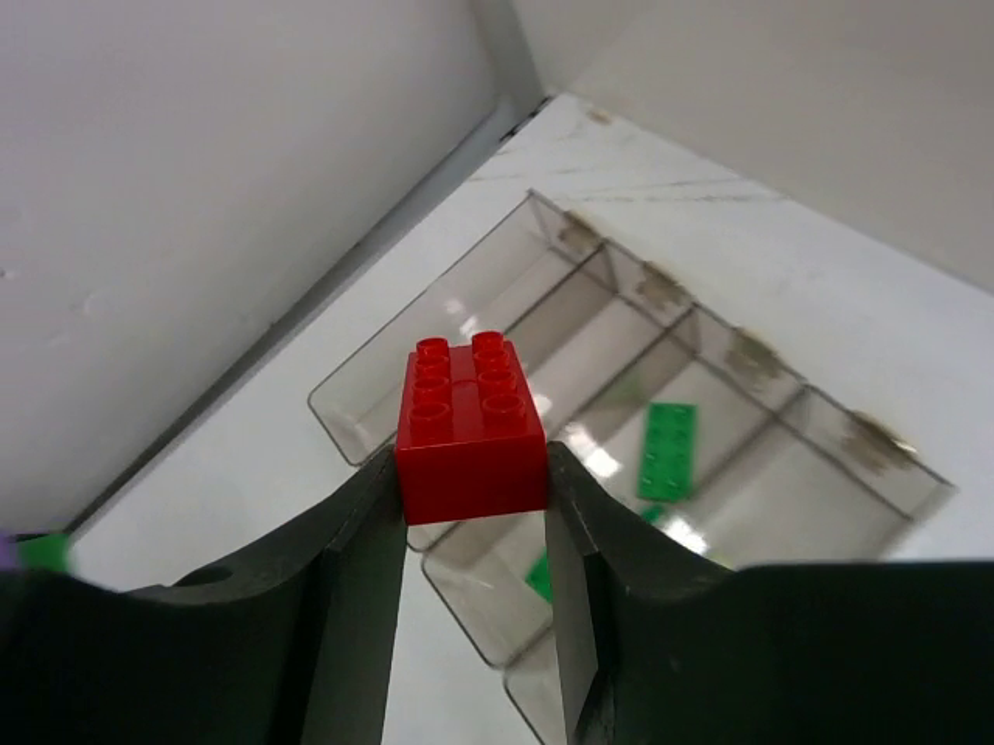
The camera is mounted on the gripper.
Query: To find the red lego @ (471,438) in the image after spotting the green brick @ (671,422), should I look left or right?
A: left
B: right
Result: A
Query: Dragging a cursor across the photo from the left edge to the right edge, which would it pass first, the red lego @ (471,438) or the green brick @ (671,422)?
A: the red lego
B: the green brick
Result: A
